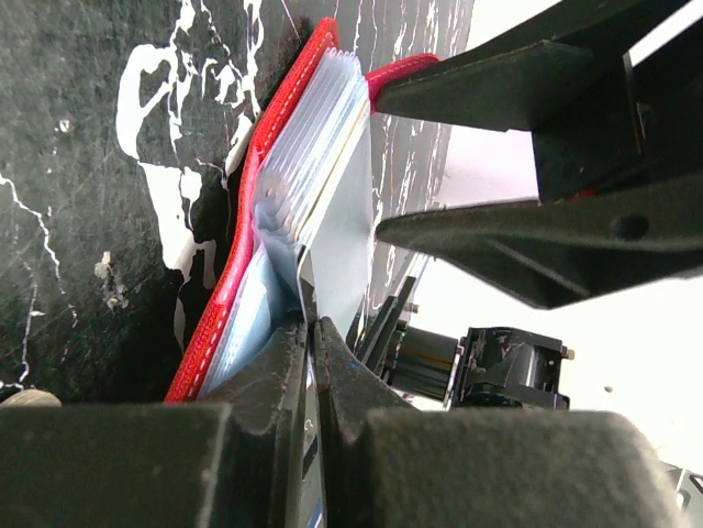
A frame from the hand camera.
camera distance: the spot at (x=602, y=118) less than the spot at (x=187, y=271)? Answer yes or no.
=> No
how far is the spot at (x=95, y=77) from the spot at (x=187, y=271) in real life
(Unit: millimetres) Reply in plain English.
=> Roughly 49 mm.
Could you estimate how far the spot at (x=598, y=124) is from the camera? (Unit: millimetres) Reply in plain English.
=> Estimated at 190 mm.
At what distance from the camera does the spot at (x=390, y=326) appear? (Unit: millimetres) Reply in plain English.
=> That's 446 mm.
